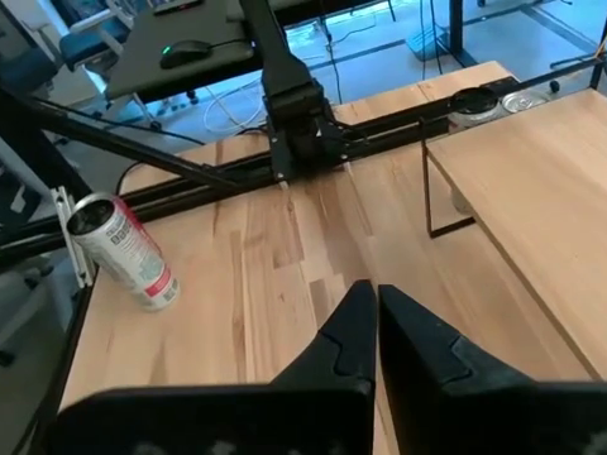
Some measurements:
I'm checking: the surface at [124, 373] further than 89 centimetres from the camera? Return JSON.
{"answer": false}
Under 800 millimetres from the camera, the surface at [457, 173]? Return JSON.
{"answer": true}
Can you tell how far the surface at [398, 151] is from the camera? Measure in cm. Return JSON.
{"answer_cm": 67.2}
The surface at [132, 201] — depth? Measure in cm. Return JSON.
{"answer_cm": 74.6}
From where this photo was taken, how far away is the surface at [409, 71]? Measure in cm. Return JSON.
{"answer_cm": 247.8}
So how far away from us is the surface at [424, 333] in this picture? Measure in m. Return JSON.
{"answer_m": 0.073}
